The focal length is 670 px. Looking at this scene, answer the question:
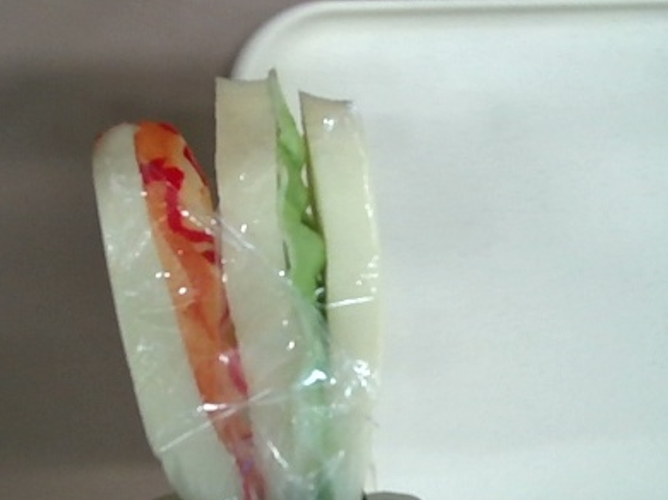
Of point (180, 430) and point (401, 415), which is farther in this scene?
point (401, 415)

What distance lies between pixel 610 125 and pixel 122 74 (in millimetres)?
172

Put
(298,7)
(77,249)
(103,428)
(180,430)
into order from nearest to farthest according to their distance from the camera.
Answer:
(180,430) < (298,7) < (77,249) < (103,428)

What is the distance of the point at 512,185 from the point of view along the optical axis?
24.2cm

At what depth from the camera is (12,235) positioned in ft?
0.781

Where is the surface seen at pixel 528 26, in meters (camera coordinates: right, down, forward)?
(0.066, -0.076, 0.225)

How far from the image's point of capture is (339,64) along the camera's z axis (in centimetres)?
22.3

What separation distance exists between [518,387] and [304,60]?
0.505 ft

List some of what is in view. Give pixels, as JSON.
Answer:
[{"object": "clear-wrapped sandwich", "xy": [244, 293]}]

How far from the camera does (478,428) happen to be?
10.78 inches

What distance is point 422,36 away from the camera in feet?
0.732

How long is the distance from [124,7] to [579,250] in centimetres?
18.4

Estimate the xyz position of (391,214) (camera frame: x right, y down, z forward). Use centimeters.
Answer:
(2.1, -1.3, 24.1)

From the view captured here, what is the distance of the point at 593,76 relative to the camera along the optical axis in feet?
0.759

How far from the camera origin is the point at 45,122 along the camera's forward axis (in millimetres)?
226

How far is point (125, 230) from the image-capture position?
0.403ft

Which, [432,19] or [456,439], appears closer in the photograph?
[432,19]

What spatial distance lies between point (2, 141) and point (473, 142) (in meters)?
0.163
